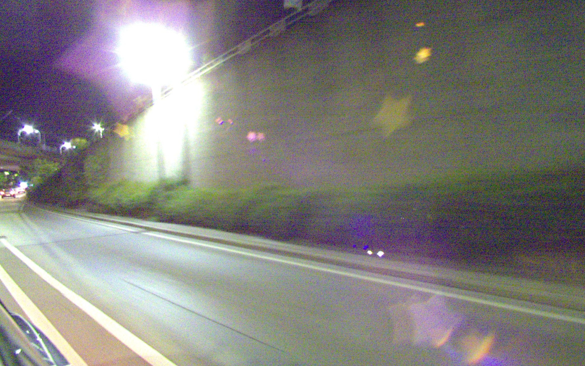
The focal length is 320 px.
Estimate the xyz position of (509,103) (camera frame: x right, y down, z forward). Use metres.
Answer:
(3.75, -1.34, 5.49)

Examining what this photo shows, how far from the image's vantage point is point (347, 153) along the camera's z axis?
7.65 m

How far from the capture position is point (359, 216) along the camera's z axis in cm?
594

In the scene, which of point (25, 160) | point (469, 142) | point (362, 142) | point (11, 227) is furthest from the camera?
point (25, 160)

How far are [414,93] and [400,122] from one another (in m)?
0.63

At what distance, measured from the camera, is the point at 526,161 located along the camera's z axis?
4852 millimetres

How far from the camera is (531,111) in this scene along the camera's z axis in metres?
5.26

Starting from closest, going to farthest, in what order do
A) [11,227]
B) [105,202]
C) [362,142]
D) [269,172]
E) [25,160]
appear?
[362,142] < [269,172] < [11,227] < [105,202] < [25,160]

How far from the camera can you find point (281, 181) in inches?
316

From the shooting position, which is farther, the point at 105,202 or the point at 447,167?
the point at 105,202

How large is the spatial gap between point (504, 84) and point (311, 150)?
4362 mm

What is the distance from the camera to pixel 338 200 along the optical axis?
21.1ft

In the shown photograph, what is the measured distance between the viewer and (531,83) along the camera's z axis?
5.28 m

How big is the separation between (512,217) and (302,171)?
5049 mm

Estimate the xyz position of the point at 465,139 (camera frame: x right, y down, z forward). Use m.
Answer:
(3.25, -0.80, 5.98)

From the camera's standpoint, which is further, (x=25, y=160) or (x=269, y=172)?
(x=25, y=160)

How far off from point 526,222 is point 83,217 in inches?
602

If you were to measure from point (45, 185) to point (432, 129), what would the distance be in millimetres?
33426

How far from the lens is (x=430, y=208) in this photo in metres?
5.22

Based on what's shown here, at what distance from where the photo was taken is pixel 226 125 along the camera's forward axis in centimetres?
1077

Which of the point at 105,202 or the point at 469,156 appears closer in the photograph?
the point at 469,156

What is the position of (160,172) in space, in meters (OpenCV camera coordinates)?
(-5.30, -0.39, 12.62)

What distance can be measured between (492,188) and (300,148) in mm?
4839
